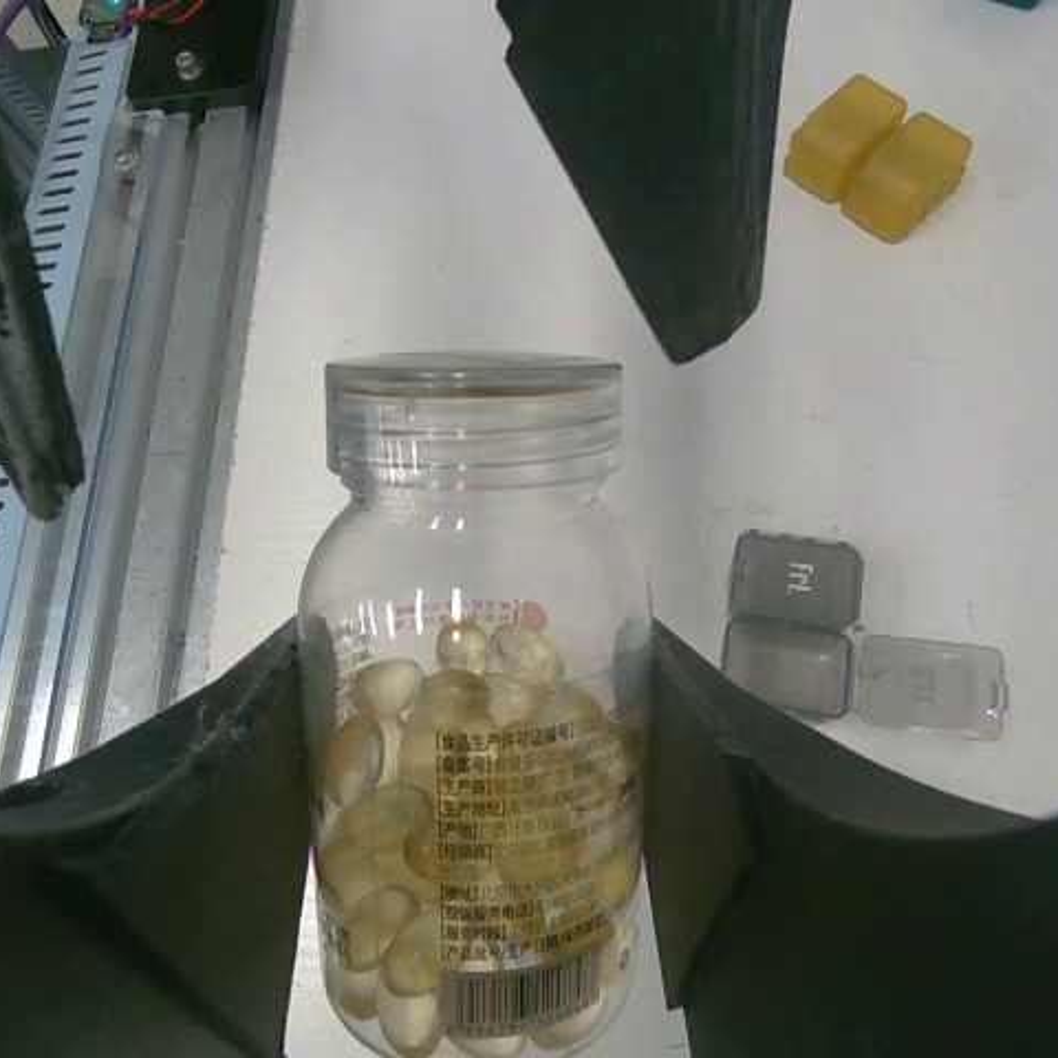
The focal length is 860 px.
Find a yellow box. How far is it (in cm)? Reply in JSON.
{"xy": [865, 111], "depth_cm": 32.3}
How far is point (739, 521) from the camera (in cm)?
30.4
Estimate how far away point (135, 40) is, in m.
0.442
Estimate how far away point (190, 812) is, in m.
0.076
